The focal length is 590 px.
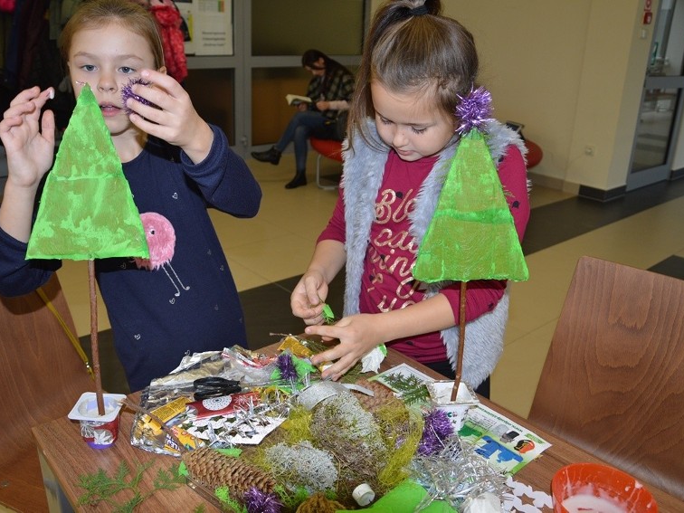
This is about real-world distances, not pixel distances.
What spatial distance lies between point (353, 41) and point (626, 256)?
4.00 m

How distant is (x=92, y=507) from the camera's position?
808mm

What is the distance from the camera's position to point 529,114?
547 cm

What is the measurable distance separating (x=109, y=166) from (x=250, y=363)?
0.43m

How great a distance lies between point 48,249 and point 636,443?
1.15 m

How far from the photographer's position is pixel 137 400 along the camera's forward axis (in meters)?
1.02

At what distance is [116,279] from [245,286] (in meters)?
1.89

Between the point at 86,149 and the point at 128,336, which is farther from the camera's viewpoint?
the point at 128,336

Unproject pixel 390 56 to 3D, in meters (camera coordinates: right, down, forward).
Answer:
(0.09, -0.35, 1.05)

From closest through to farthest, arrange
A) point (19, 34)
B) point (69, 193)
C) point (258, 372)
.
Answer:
1. point (69, 193)
2. point (258, 372)
3. point (19, 34)

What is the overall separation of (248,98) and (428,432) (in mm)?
5332

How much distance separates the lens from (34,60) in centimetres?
363

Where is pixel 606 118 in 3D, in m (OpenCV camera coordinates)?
(2.16, -1.12, 4.89)

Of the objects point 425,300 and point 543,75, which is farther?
point 543,75

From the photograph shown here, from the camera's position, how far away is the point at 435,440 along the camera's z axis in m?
0.88

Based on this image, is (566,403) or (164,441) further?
(566,403)

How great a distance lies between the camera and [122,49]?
1113mm

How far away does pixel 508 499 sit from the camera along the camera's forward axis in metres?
0.86

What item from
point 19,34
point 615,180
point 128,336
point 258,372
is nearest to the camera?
point 258,372

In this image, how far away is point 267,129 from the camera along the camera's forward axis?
6174 millimetres

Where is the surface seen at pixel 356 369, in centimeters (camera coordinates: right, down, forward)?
(3, 21, 113)

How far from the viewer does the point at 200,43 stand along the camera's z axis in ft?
17.5

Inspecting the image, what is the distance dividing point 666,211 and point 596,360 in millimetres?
4173
